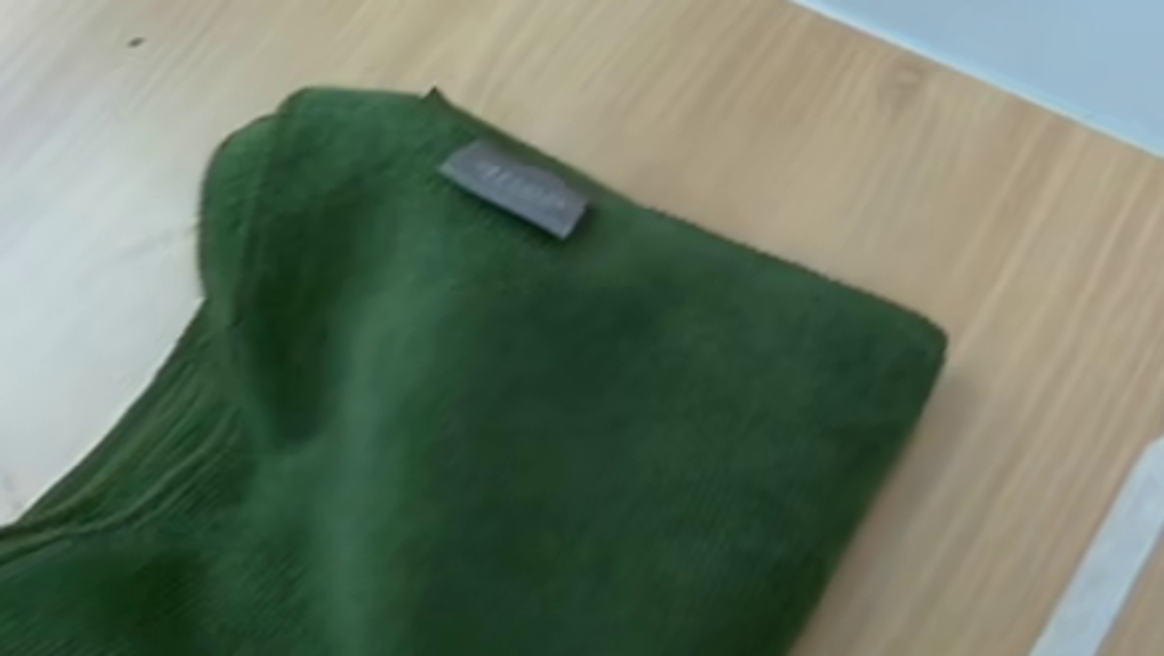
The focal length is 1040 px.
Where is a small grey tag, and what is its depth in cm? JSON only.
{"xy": [523, 188], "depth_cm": 24.7}
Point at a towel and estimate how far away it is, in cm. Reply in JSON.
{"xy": [450, 437], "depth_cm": 23.8}
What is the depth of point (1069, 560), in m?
0.244
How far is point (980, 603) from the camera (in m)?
0.243
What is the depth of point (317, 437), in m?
0.256
